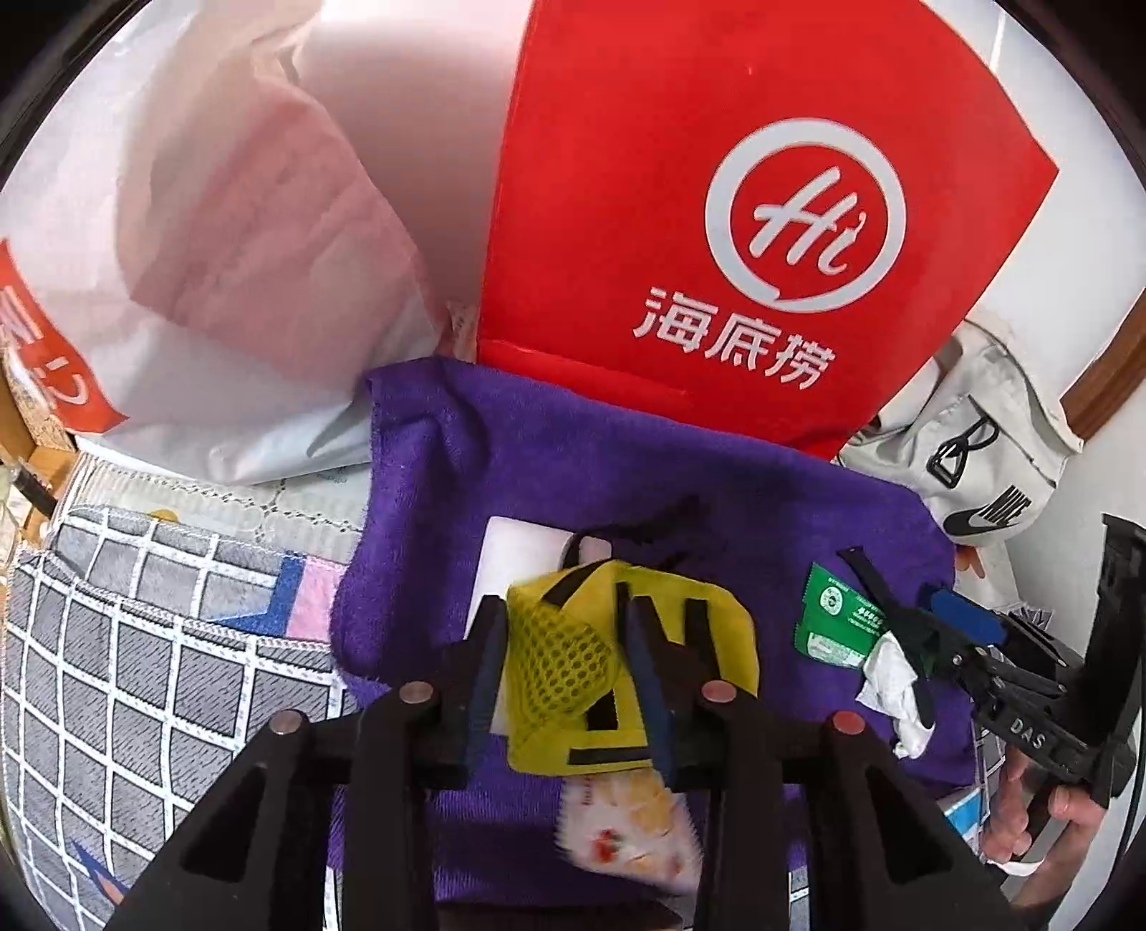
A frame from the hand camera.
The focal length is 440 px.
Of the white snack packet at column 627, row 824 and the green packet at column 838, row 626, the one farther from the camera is the green packet.
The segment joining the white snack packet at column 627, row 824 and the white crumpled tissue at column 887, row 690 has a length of 17.6 centimeters.
